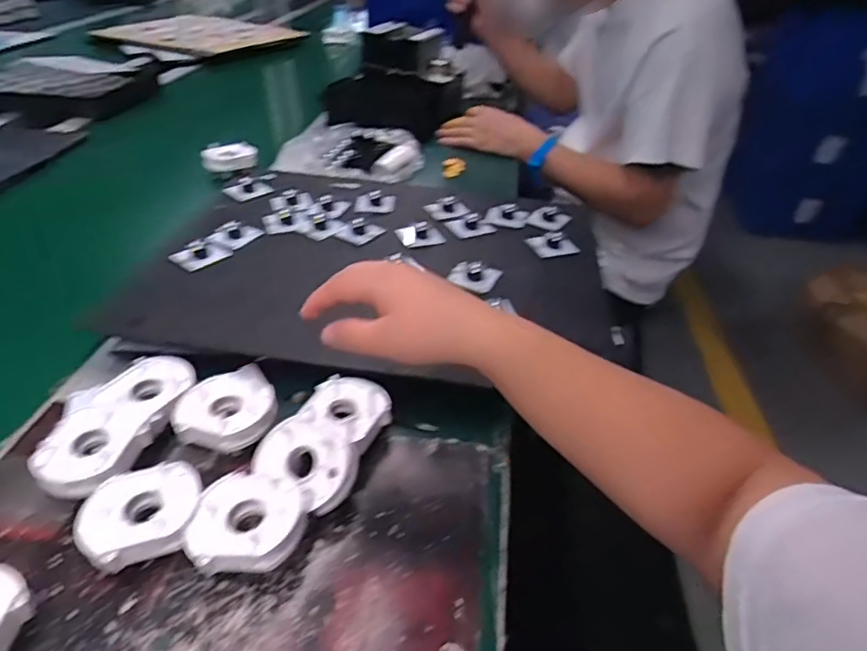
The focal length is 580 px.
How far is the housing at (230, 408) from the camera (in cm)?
45.1
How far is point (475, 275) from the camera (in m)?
0.592
